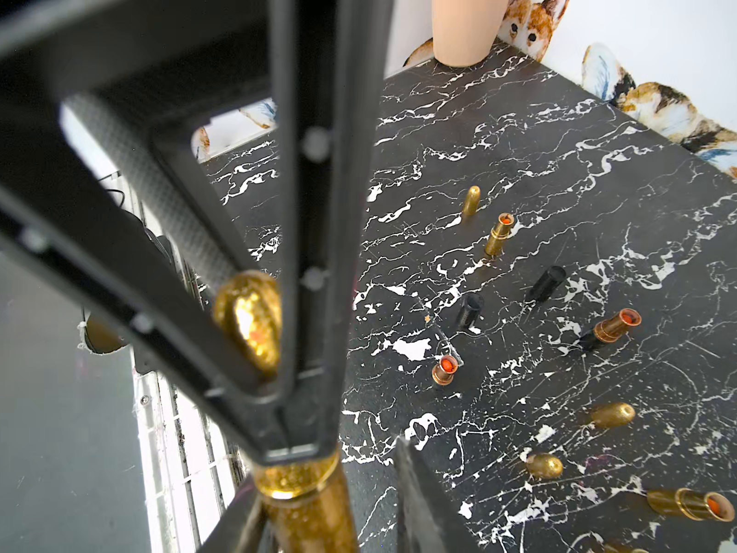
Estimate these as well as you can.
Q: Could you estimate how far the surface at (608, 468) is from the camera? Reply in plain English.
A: Maybe 305mm.
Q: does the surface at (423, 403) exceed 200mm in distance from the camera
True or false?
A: true
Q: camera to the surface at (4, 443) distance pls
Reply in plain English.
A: That's 327mm.
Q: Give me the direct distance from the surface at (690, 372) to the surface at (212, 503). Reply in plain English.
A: I'd say 497mm.
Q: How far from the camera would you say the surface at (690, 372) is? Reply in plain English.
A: Estimated at 342mm.
